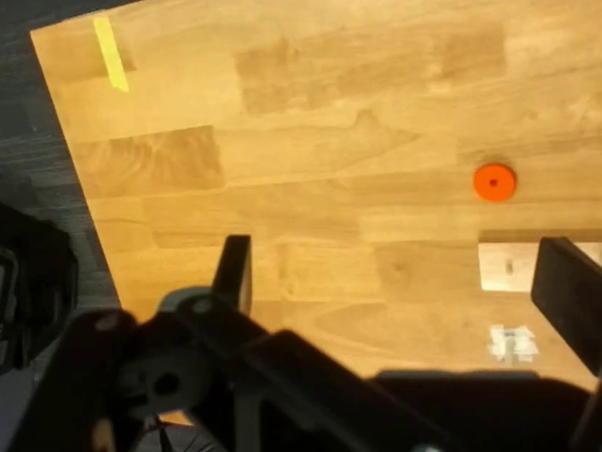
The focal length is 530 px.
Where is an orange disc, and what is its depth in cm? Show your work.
Pixel: (495, 177)
Opposite edges: (494, 164), (494, 201)
Size in pixels = 201 - 164 = 37 px
True size: about 3.7 cm
Depth = focal length * true size / size in pixels = 530 * 3.7 / 37 = 53.0 cm
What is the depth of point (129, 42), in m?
0.616
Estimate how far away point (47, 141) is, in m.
2.025
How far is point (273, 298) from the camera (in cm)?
66.4
